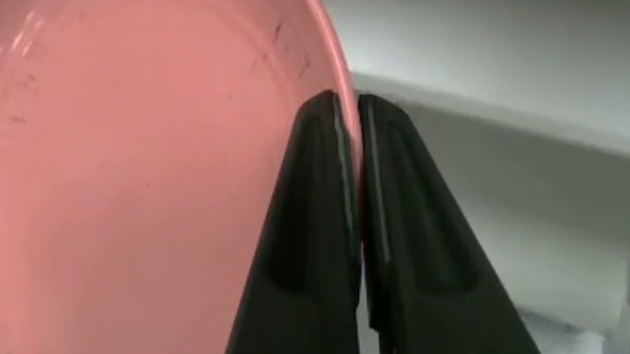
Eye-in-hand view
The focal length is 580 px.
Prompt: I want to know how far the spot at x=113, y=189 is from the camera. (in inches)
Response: 7.1

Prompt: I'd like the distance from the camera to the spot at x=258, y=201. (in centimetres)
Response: 15.3

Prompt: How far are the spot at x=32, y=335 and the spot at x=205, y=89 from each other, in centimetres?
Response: 10.3

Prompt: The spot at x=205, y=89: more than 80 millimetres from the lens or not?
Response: Yes.

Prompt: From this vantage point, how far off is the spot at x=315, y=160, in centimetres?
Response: 10.9

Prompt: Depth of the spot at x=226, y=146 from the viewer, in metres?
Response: 0.159

